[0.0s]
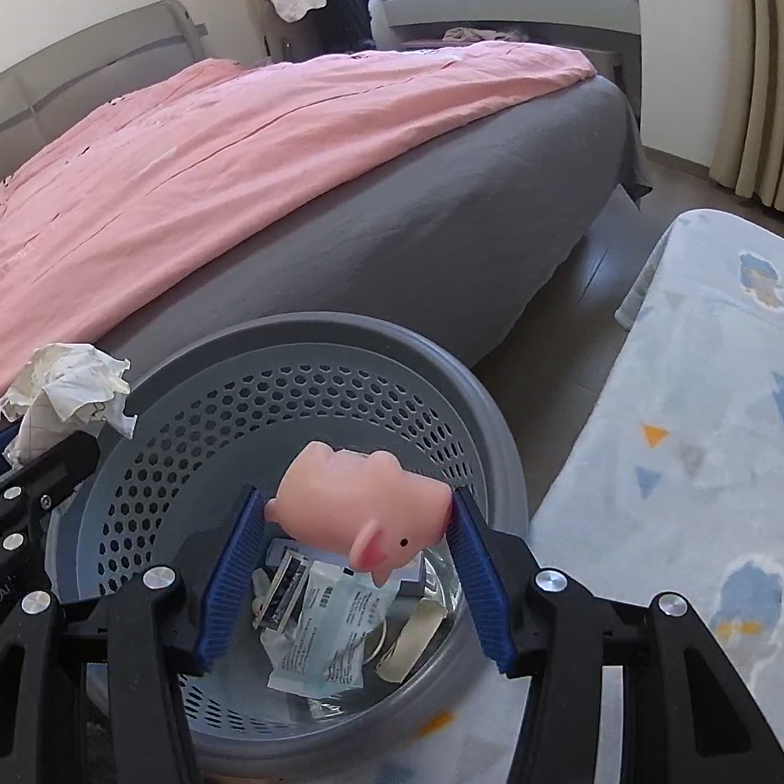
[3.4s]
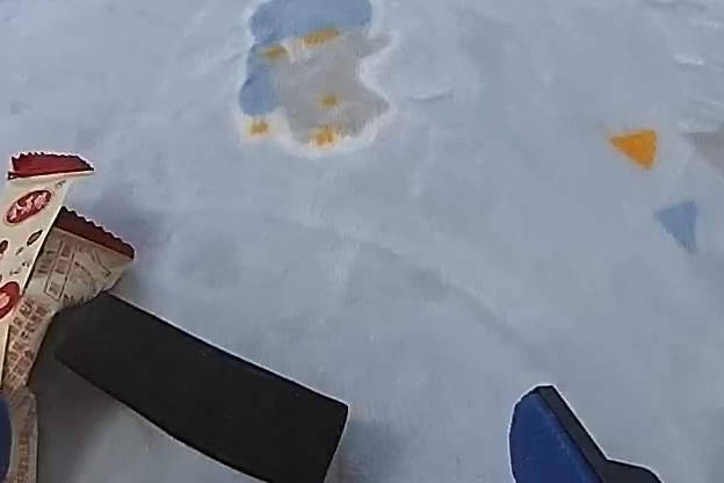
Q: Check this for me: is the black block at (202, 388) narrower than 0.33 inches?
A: No.
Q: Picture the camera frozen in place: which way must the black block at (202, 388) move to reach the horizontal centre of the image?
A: Right.
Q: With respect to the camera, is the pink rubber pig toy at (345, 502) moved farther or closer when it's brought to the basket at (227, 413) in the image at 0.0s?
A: Farther.
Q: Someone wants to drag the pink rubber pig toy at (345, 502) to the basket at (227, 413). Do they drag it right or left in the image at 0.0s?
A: Left.
